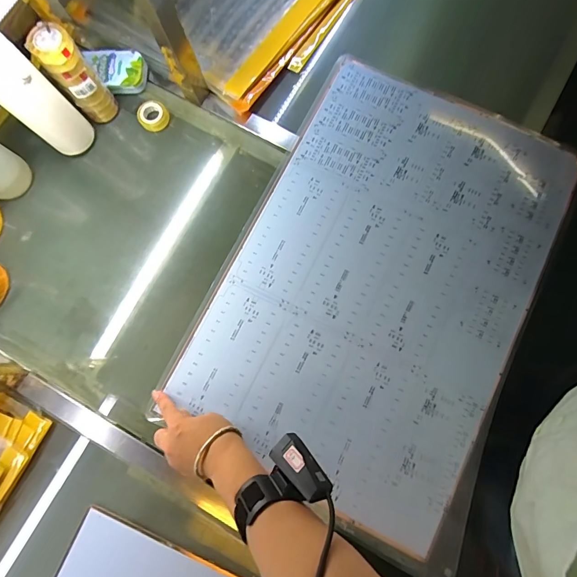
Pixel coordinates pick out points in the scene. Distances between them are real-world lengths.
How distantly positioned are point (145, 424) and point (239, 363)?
155 millimetres

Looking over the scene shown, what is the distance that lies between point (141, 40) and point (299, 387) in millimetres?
607

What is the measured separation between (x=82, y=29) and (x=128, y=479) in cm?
72.3

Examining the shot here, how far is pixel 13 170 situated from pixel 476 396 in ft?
2.391

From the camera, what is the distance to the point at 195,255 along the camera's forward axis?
1.863 ft

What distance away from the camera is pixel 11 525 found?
1.630 ft

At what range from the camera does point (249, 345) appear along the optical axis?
52.1 cm

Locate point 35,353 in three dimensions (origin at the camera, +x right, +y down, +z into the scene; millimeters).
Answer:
(-357, 93, 541)

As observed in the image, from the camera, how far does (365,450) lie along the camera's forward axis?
469 millimetres

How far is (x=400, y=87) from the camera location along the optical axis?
0.577 metres

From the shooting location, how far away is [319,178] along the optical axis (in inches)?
21.85

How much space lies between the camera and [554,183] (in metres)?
0.541

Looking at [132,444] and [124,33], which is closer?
[132,444]

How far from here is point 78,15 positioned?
64.0cm

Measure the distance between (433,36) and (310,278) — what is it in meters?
0.662

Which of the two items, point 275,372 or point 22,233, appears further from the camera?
point 22,233

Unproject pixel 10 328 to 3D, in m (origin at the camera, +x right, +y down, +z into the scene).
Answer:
(-0.401, 0.059, 0.554)

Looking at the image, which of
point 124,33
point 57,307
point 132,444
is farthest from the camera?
point 124,33

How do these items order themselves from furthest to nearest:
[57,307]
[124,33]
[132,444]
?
[124,33] > [57,307] > [132,444]

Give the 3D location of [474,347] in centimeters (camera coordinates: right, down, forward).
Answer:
(26.5, 8.4, 49.9)

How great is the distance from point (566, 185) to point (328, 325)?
1.416 ft

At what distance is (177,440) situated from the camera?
0.432m

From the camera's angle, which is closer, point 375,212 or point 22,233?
point 375,212
